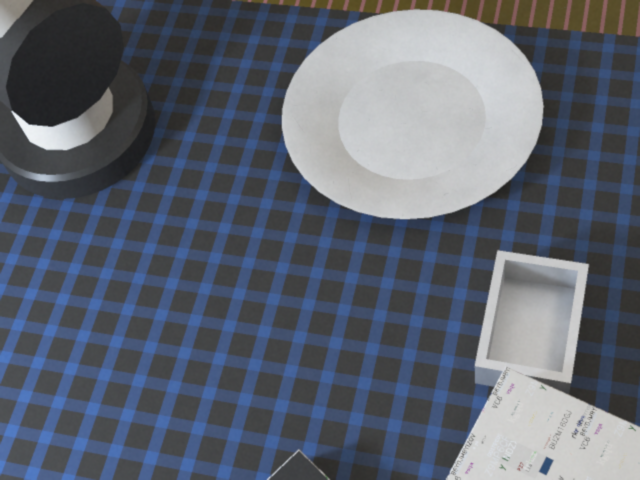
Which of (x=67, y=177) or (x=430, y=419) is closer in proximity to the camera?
(x=430, y=419)

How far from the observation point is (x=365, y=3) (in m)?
2.06

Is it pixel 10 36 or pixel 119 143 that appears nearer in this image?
pixel 10 36

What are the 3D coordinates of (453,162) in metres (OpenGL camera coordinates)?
(0.111, 0.065, -0.903)

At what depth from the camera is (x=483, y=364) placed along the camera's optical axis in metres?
0.78

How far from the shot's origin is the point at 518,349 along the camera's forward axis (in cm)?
81.1

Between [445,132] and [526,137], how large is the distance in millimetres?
70

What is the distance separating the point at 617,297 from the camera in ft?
2.71

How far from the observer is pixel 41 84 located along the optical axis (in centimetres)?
82.1

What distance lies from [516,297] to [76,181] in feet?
1.24

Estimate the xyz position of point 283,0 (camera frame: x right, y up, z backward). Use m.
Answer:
(-0.071, 0.463, -2.094)

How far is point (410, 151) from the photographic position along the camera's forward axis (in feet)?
3.00

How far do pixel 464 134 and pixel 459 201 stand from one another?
0.08m

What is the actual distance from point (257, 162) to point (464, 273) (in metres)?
0.21

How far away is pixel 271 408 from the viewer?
81.6 cm

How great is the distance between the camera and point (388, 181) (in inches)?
35.41

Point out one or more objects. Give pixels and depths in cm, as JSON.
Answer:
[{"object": "plate", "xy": [412, 114], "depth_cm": 93.4}]

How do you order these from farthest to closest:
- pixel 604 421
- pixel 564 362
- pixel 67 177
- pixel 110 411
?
pixel 67 177 > pixel 110 411 > pixel 564 362 > pixel 604 421
